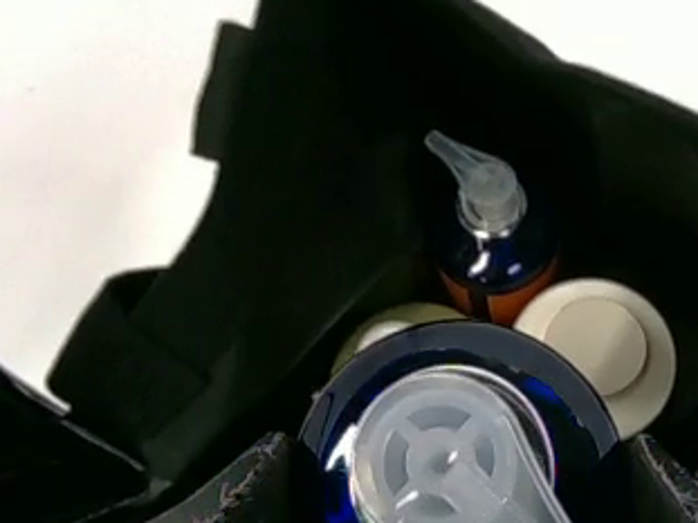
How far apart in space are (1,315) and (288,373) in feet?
0.99

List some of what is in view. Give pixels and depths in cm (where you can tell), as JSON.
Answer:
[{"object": "bag", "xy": [328, 79], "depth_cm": 28.8}, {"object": "yellow-green bottle", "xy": [364, 333]}, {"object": "beige cap", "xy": [600, 335], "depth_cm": 33.0}]

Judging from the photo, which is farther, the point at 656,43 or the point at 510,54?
the point at 656,43

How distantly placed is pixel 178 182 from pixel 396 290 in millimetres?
246

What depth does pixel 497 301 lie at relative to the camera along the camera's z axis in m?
0.37

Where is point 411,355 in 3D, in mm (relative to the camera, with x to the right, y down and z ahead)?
(10, 15, 142)

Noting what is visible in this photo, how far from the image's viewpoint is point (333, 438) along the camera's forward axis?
0.455 feet

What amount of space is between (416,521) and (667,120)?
18.9 centimetres

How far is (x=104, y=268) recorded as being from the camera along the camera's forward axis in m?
0.55

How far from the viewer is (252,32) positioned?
0.855ft

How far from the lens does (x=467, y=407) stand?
0.12 meters

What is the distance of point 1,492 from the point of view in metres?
0.28

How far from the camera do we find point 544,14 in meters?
0.55

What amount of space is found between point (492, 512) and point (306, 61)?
7.42 inches

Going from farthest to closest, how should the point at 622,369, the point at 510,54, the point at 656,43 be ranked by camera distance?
the point at 656,43 → the point at 622,369 → the point at 510,54

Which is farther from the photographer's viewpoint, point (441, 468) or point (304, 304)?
point (304, 304)

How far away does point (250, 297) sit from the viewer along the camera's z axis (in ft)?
0.95

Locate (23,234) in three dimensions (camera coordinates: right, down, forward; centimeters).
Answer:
(-19.4, -1.5, 56.9)
